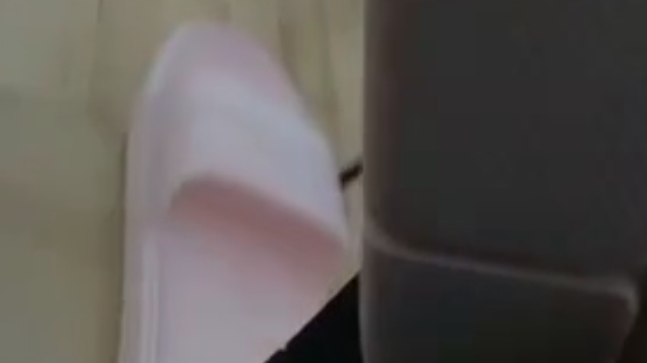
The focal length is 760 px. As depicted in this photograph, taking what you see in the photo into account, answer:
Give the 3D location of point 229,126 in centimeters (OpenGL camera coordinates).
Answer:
(-4.0, 2.4, -33.3)

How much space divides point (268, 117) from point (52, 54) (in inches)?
5.65

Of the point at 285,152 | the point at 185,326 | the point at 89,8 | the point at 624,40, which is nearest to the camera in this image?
the point at 624,40

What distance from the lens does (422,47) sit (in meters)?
0.053

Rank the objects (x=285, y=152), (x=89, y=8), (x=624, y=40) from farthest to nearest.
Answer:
(x=89, y=8) > (x=285, y=152) > (x=624, y=40)

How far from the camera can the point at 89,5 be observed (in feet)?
1.494

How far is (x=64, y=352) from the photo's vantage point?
11.83 inches

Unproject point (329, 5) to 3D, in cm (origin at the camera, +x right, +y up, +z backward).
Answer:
(0.6, 14.5, -62.4)

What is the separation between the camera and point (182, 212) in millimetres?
314

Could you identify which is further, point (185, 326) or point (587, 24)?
point (185, 326)

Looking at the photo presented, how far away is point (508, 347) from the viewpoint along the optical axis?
6.5cm

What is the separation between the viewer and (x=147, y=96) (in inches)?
13.28

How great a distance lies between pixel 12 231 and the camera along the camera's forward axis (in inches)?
12.25

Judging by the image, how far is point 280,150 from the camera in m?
0.343

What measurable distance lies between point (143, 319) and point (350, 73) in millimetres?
340

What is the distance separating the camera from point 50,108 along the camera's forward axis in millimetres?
351

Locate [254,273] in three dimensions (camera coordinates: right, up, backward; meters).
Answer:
(-0.028, -0.039, -0.325)

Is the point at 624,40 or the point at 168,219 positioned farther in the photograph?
the point at 168,219

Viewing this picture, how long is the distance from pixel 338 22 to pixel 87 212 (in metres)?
0.341

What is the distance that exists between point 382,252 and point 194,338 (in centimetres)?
24.9

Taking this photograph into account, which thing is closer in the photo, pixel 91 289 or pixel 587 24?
pixel 587 24

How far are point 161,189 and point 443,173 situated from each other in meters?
0.266

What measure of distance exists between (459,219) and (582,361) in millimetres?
18
